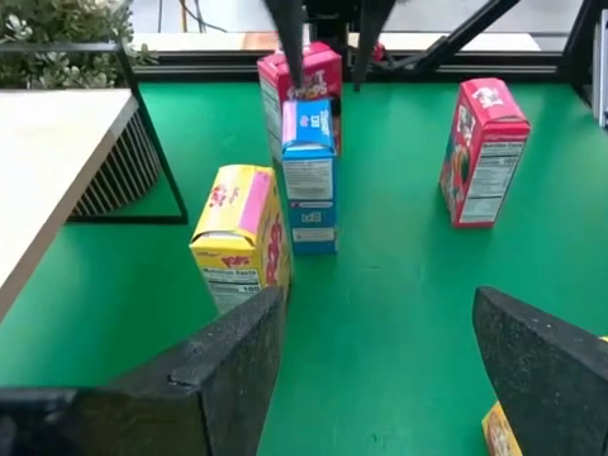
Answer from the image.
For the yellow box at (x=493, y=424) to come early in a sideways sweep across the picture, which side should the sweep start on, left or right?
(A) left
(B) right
(B) right
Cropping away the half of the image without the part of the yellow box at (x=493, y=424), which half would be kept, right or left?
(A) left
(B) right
(B) right
